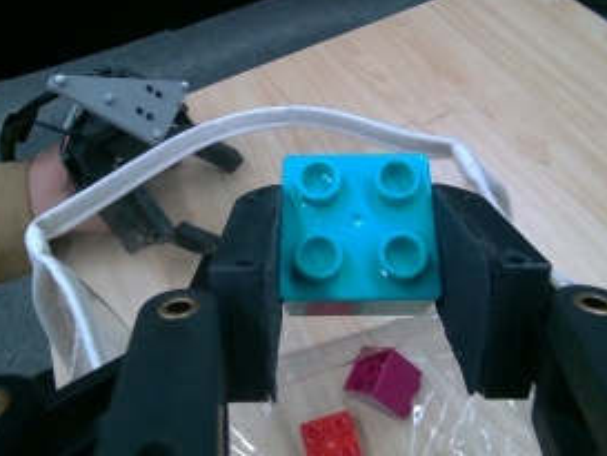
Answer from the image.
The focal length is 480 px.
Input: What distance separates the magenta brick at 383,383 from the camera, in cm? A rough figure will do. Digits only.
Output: 29
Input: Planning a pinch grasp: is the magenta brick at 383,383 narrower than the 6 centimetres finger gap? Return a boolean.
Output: true
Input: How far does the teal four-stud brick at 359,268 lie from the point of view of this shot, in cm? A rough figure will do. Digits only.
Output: 10
